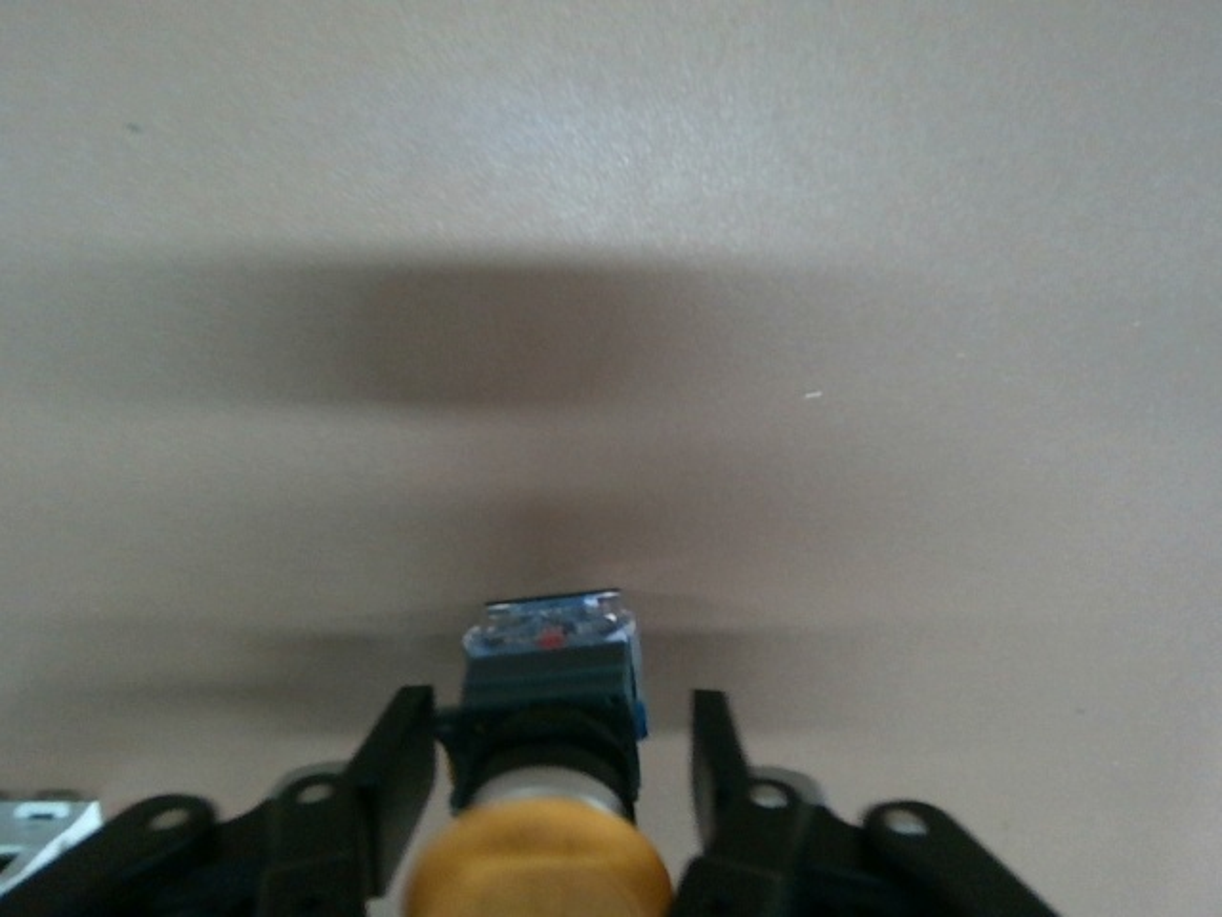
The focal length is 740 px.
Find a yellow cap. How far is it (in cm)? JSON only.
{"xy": [527, 858], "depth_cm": 9.8}
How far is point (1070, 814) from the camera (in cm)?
19.6
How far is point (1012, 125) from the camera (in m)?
0.149
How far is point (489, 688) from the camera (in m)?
0.135
